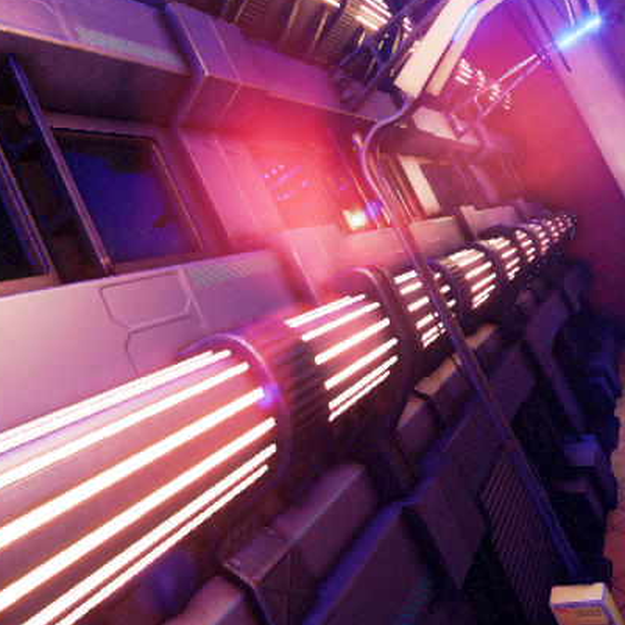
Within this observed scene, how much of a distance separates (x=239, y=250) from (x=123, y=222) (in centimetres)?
97

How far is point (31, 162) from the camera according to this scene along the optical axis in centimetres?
334

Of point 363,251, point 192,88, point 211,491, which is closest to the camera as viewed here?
point 211,491

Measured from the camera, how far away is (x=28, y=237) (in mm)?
3298

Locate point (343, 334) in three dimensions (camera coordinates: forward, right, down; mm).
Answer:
(3451, 219, 143)

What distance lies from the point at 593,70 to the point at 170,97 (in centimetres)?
1224

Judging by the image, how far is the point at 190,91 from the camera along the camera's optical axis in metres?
4.35

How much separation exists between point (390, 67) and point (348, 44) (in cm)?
203

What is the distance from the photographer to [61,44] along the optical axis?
3.32 meters

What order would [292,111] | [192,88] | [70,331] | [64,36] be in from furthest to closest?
1. [292,111]
2. [192,88]
3. [64,36]
4. [70,331]

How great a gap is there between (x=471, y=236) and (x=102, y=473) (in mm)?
7411

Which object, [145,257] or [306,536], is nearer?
[306,536]

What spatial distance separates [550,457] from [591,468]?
0.60 meters

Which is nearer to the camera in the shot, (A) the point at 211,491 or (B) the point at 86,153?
(A) the point at 211,491

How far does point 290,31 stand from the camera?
682 centimetres

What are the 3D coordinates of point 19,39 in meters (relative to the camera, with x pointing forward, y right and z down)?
(3.13, -1.85, -1.73)

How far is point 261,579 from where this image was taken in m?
3.11

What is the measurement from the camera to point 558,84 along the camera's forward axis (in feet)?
51.8

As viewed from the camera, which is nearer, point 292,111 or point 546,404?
point 292,111

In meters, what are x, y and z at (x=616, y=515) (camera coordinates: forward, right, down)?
(7.80, 4.76, 3.15)

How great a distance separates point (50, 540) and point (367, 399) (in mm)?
2850

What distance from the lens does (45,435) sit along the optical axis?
74.1 inches

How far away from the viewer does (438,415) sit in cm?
563
